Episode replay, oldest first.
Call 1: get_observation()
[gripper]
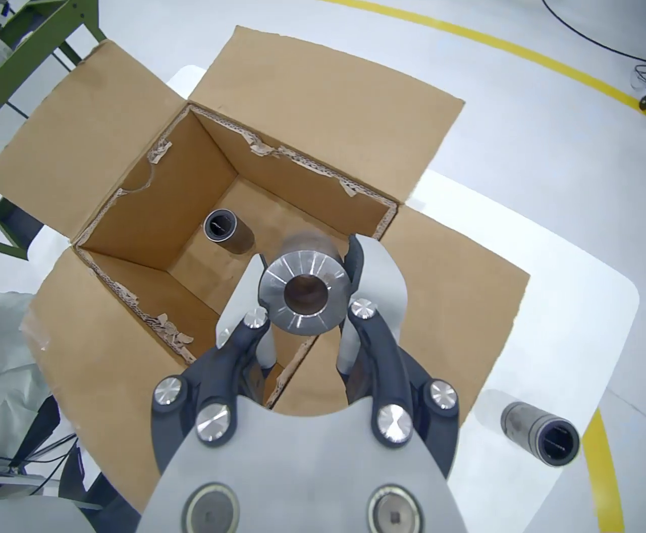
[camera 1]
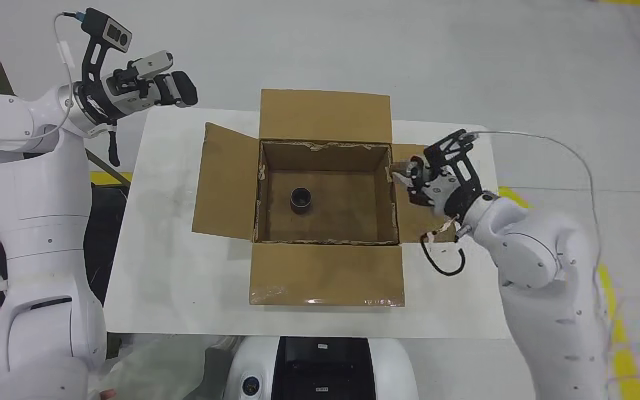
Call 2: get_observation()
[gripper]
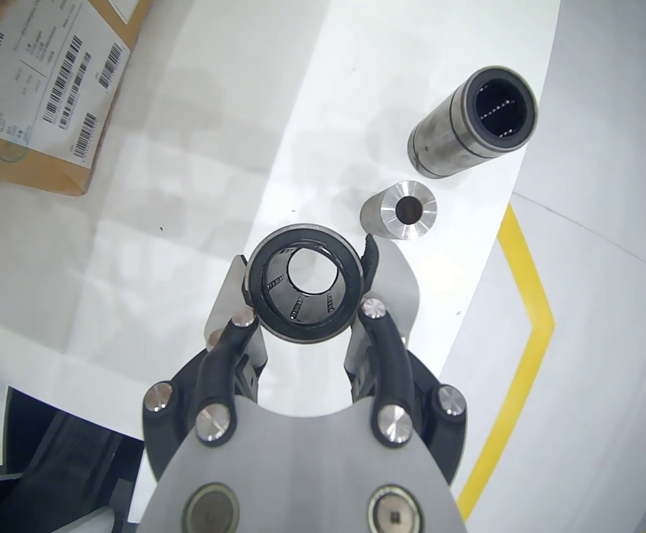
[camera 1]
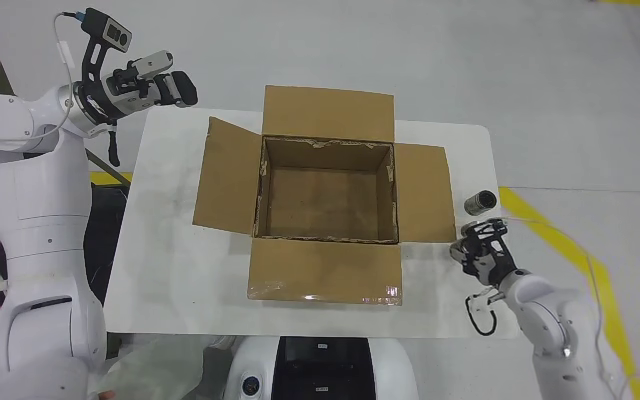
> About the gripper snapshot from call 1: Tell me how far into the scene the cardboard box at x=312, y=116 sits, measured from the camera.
Its depth is about 25.1 cm.
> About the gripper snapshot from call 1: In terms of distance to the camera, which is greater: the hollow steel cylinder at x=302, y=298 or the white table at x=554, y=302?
The white table, I'd say.
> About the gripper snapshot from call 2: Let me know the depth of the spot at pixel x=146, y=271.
Its depth is about 19.2 cm.
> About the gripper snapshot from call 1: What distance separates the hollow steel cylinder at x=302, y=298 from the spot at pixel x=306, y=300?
Straight line: 0.2 cm.
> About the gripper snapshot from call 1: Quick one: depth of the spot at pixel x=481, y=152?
Its depth is about 105.7 cm.
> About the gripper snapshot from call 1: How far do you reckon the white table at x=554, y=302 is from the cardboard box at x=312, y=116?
It comes to 40.9 cm.
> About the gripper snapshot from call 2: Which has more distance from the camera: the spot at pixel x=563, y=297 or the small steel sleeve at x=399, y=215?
The spot at pixel x=563, y=297 is deeper.
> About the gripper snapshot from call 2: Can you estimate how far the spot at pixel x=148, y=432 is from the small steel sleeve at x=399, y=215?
It comes to 15.6 cm.
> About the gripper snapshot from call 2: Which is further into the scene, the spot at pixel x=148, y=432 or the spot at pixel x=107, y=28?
The spot at pixel x=107, y=28 is the farther one.
